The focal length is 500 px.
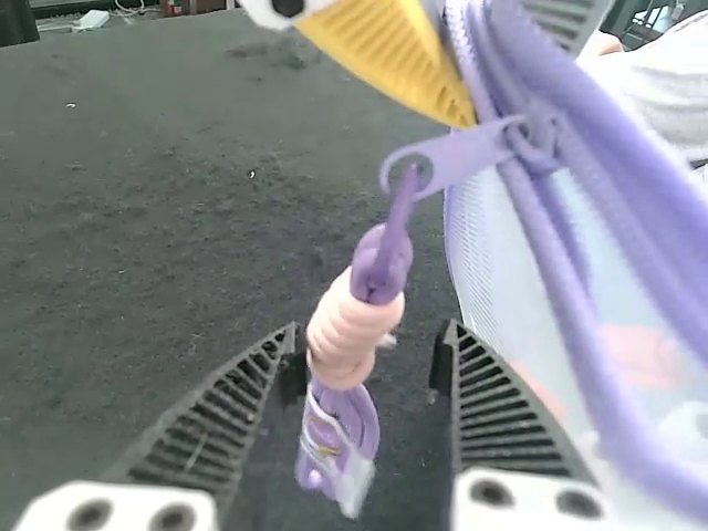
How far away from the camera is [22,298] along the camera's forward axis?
1.015 feet

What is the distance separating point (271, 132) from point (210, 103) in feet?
0.254

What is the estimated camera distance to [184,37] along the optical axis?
595 millimetres

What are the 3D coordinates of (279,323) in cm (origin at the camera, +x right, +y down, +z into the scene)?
(-4.2, 4.0, 31.1)

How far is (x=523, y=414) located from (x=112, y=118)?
465 millimetres

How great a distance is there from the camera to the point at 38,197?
1.232 ft

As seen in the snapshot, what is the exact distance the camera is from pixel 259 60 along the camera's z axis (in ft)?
1.872

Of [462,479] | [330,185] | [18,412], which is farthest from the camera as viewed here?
[330,185]

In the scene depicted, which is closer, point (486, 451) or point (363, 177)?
point (486, 451)

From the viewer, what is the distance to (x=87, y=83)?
19.65 inches

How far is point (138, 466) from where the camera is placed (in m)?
0.088

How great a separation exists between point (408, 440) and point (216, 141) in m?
0.310

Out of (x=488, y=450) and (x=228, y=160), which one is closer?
(x=488, y=450)

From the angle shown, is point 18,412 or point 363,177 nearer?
point 18,412

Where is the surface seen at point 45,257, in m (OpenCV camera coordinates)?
(-0.199, -0.002, 0.334)

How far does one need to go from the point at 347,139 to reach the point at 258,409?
0.390 m

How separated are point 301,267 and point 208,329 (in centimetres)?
7.7

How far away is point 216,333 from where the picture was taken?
11.89 inches

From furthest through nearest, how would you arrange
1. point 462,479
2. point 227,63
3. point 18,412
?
point 227,63
point 18,412
point 462,479

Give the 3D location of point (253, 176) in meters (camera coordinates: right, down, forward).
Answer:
(-0.077, -0.069, 0.415)

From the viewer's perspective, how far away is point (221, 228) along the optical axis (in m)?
0.368

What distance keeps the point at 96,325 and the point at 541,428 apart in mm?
276

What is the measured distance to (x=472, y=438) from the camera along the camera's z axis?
0.094 metres
